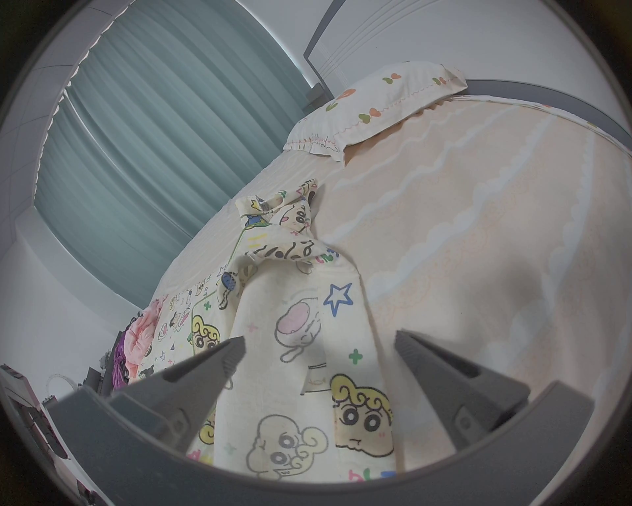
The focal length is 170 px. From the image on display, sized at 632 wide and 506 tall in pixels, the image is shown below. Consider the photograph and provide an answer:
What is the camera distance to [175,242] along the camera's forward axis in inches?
55.07

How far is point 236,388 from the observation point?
8.3cm

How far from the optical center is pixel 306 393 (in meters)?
0.080

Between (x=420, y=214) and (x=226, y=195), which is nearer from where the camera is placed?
(x=420, y=214)

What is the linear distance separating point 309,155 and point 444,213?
1.454 feet

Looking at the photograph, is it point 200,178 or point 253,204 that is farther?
point 200,178

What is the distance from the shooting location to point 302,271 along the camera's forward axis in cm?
15.0

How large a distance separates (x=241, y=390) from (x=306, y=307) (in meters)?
0.072

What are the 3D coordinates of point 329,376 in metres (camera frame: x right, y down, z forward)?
(0.008, 0.069, 0.084)

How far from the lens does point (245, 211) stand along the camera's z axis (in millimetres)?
251

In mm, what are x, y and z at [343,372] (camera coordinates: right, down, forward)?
(15, 66, 83)

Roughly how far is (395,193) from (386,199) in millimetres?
12

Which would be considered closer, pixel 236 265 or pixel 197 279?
pixel 236 265

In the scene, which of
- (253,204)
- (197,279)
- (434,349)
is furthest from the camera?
(197,279)

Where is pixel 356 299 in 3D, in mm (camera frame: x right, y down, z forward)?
(27, 30, 109)

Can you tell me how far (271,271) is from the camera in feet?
0.455

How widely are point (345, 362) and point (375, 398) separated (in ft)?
0.084

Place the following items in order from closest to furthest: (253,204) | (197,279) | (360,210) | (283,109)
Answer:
(360,210)
(253,204)
(197,279)
(283,109)

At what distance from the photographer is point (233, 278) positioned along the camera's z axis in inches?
4.93

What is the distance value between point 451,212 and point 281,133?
4.777 ft

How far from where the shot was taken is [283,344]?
106mm

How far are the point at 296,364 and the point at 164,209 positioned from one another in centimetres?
181.5

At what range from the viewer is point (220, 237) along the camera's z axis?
495 mm
